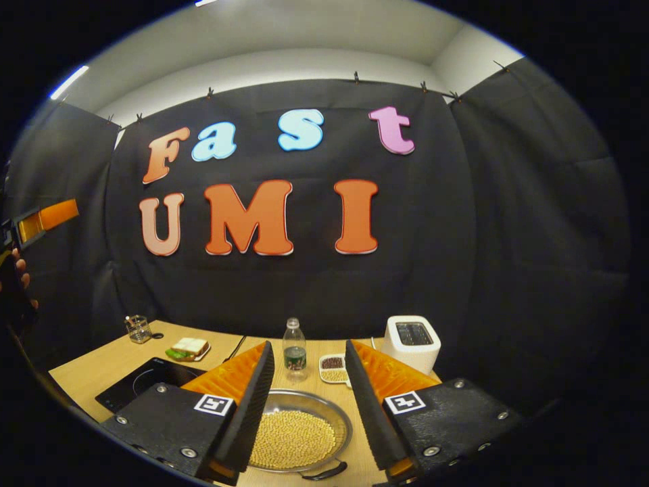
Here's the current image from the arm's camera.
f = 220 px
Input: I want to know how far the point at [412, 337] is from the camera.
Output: The camera sees the point at [412, 337] at a depth of 40.5 cm.
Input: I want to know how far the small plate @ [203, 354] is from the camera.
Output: The camera sees the small plate @ [203, 354] at a depth of 48.6 cm.
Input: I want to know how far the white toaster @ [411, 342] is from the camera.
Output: The camera sees the white toaster @ [411, 342] at a depth of 38.5 cm.
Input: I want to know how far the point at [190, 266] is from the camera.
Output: The camera sees the point at [190, 266] at a depth of 71.7 cm.
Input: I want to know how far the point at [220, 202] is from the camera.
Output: The camera sees the point at [220, 202] at a depth of 70.5 cm.
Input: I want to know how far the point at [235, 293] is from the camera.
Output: The camera sees the point at [235, 293] at a depth of 72.9 cm.
